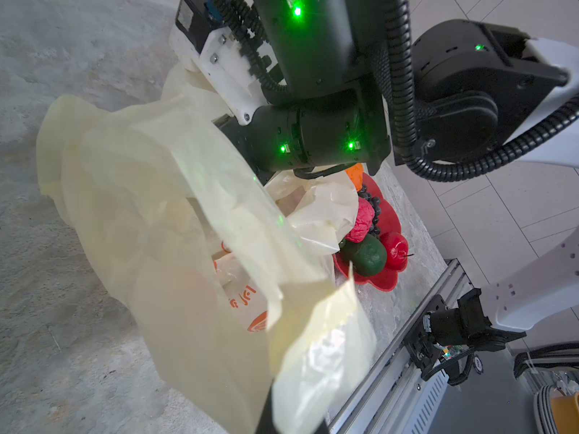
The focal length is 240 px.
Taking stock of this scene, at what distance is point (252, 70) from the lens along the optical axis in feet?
0.679

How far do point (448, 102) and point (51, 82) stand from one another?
41.8 centimetres

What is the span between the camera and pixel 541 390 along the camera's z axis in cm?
61.5

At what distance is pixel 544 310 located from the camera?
0.336 metres

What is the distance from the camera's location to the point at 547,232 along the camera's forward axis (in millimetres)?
585

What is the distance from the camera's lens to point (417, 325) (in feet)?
1.564

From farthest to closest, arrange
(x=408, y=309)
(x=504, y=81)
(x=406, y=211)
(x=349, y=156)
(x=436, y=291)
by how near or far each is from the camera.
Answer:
1. (x=406, y=211)
2. (x=436, y=291)
3. (x=408, y=309)
4. (x=349, y=156)
5. (x=504, y=81)

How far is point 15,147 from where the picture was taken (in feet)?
0.833

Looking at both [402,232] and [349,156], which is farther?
[402,232]

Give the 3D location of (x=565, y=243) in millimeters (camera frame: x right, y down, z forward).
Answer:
(343, 31, 298)

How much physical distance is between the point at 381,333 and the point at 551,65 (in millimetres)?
403

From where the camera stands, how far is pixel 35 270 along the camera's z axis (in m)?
0.222

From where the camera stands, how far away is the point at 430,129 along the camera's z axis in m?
0.149

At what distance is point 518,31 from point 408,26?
98mm

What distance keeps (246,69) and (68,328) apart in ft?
0.878

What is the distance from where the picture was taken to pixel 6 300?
204 mm

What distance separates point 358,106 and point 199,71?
0.471 feet

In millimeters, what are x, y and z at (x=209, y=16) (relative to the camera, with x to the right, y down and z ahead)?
(-61, -143, 192)

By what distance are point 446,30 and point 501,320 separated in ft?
1.367

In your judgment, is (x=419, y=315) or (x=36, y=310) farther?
(x=419, y=315)

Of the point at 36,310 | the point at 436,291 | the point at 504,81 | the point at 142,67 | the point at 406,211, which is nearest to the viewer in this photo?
the point at 504,81

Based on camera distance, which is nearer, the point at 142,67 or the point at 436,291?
the point at 142,67

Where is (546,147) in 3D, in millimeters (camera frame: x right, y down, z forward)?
(180, -45, 172)
